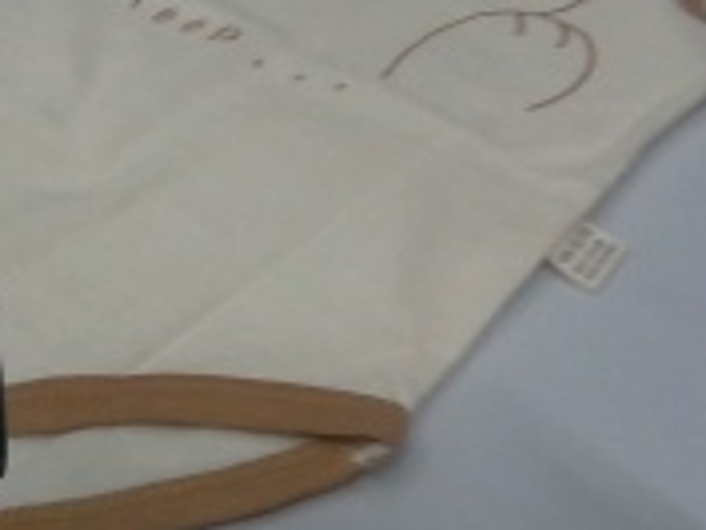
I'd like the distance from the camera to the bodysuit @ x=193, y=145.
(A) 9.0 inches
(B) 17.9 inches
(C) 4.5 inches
(A) 9.0 inches
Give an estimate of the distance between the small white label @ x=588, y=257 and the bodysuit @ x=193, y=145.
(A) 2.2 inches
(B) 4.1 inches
(B) 4.1 inches
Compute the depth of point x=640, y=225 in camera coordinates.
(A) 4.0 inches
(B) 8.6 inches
(B) 8.6 inches
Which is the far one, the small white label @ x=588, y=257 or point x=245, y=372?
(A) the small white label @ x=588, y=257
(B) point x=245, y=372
(A) the small white label @ x=588, y=257
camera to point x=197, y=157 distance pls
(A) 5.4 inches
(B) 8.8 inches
(B) 8.8 inches
